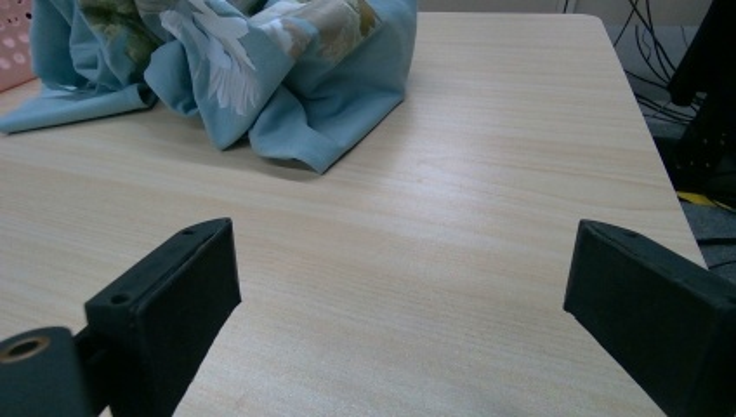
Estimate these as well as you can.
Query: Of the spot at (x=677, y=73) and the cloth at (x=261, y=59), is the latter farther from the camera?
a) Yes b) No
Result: b)
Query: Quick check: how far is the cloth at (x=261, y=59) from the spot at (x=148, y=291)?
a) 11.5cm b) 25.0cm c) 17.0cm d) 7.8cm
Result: c)
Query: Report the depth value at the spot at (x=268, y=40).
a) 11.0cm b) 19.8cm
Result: b)
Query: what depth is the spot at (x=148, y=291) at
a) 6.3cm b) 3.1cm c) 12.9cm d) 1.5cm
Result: a)
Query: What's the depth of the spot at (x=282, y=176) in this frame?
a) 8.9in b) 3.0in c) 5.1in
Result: a)
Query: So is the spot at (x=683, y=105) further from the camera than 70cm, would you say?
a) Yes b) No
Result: a)
